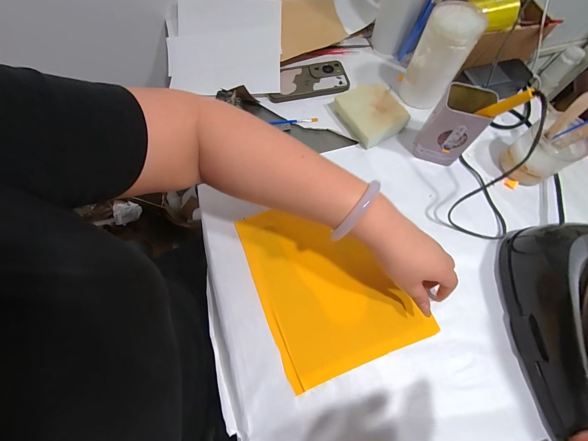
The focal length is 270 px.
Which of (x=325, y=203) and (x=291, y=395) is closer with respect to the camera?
(x=325, y=203)

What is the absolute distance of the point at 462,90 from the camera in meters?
0.411

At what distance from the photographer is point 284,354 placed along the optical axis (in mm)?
363

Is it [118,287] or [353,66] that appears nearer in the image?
[118,287]

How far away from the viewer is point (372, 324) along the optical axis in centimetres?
37.9

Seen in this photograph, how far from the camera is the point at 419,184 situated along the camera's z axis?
0.466m

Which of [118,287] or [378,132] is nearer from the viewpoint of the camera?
[118,287]

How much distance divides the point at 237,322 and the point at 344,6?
2.427 ft

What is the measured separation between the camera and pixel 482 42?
0.492m

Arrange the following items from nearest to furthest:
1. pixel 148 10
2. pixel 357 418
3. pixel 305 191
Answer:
pixel 305 191 < pixel 357 418 < pixel 148 10

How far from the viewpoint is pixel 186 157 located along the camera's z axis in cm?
27.8

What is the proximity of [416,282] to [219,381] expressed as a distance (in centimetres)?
28.1

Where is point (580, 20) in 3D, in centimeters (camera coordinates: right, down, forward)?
(105.5, -73.8, 100.7)

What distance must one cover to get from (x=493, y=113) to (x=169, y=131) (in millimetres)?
414

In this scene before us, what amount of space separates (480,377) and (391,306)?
0.444 ft

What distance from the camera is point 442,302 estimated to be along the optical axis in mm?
392

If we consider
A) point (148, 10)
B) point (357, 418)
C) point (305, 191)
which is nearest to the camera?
point (305, 191)

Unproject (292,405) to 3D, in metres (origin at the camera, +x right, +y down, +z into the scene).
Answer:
(-0.002, 0.229, 0.338)

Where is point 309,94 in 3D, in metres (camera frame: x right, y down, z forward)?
(0.030, -0.249, 0.539)

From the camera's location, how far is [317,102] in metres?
0.541

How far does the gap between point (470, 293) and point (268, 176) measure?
0.342 m

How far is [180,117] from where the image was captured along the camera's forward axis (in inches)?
10.57

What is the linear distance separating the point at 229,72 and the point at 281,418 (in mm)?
658
